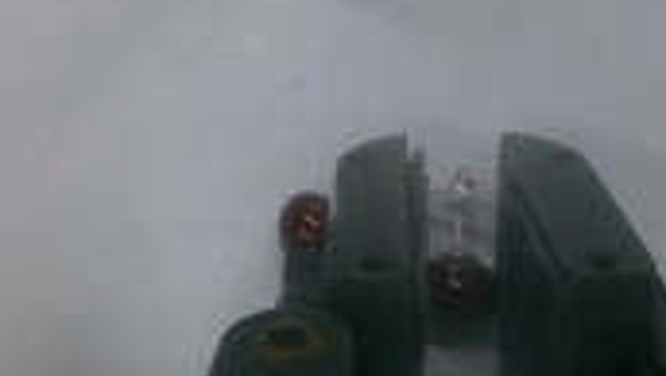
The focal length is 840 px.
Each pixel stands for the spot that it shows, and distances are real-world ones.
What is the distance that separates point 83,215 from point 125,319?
0.055 feet

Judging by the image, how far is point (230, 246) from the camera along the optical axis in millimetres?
120

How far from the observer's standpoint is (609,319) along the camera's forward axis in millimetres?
71

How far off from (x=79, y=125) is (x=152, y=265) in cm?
2.5

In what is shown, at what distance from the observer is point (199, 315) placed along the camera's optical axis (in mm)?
117

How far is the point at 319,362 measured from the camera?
0.068m

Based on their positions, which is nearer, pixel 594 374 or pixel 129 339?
pixel 594 374

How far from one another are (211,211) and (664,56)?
6.9 centimetres

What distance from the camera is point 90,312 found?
119 mm

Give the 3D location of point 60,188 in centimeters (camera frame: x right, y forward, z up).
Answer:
(-4.0, 12.5, 0.0)

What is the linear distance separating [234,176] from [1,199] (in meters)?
0.034

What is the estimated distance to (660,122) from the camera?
11.7 cm

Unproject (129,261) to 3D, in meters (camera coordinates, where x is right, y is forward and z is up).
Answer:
(-0.028, 0.121, -0.010)

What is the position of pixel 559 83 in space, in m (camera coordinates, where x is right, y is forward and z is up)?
(0.033, 0.120, 0.015)

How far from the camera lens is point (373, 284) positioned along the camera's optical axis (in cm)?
7.5

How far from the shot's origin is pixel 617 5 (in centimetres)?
12.3

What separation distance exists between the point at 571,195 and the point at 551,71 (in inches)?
1.67

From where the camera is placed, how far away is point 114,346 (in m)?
0.118

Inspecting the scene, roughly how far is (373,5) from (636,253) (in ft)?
0.221

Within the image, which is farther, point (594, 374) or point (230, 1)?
point (230, 1)
